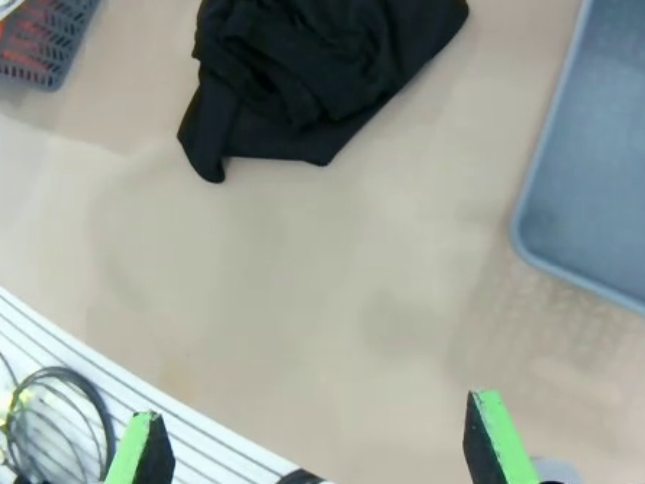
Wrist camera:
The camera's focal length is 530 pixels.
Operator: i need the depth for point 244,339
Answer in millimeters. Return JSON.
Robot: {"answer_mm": 494}
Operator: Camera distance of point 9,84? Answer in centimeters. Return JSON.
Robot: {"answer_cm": 61.2}
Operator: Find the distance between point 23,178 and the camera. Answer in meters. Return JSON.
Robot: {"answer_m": 0.592}
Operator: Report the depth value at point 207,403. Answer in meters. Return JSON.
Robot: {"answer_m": 0.505}
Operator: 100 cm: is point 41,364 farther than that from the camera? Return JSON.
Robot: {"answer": false}
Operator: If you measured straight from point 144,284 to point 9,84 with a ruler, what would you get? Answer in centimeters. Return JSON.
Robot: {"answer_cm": 36.4}
